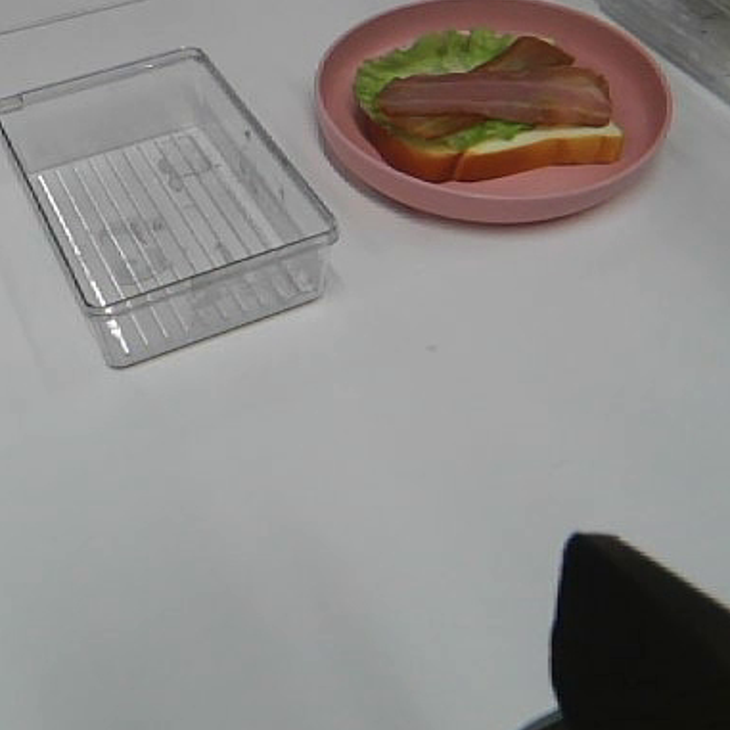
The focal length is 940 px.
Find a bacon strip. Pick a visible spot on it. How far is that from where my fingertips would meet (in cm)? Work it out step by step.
Where the fingertips would meet: pixel (237, 605), depth ≈ 12.1 cm
Bacon strip: pixel (541, 92), depth ≈ 55.4 cm
Ahead = object depth - fingertip depth = 55.4 - 12.1 = 43.3 cm
Right of the fingertips ≈ 17.7 cm
Down from the fingertips ≈ -18.6 cm
Total distance = sqrt(ahead^2 + right^2 + down^2) = sqrt(43.3^2 + 17.7^2 + (-18.6)^2) = 50.3 cm
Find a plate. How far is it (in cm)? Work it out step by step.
Location: (550, 192)
Edges: (317, 110), (671, 110)
Apparent size = 671 - 317 = 354 px
Actual size ≈ 20.5 cm
Distance = focal length * actual size / apparent size = 940 * 20.5 / 354 = 54.4 cm
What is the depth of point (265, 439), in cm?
44.5
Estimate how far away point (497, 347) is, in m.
0.48
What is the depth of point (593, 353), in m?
0.47
